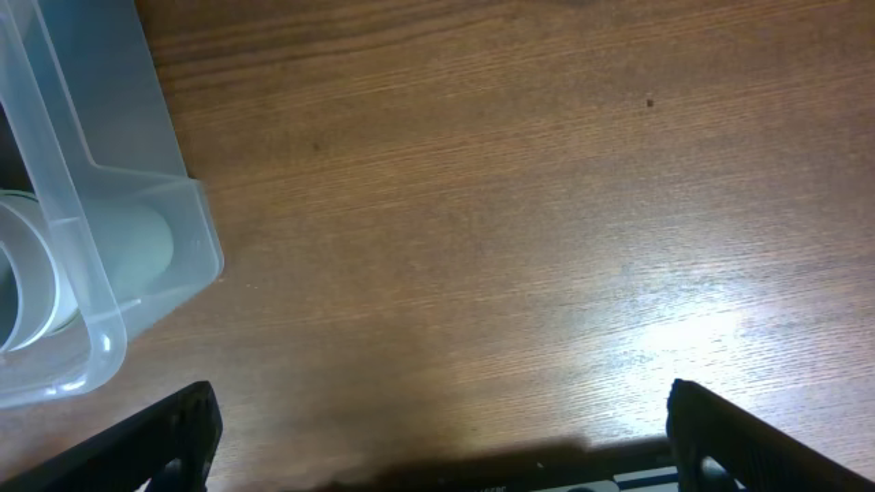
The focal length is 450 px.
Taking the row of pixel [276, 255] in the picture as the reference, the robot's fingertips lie below it.
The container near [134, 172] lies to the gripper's left.
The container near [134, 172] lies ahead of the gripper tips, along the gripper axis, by 205 millimetres.
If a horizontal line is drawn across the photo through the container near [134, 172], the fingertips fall below it.
